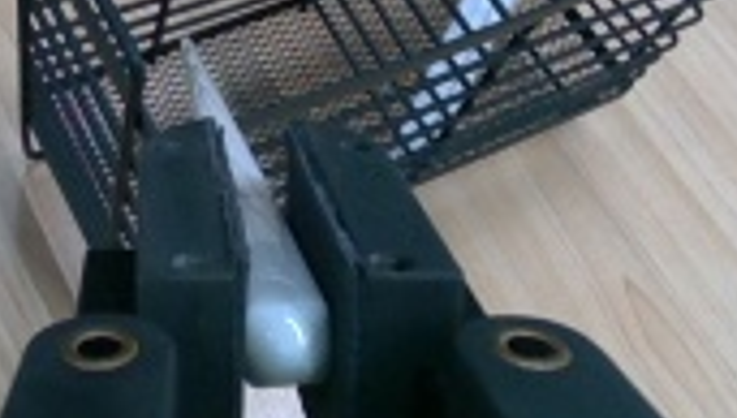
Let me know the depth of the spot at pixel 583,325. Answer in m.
0.338 meters.
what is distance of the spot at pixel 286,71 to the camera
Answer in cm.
35.1 centimeters.
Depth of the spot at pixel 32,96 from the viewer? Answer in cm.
27.3 centimeters.
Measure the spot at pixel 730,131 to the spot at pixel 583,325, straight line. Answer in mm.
112 millimeters.
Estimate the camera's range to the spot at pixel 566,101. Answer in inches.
14.2 inches.
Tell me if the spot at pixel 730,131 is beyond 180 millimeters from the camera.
Yep.
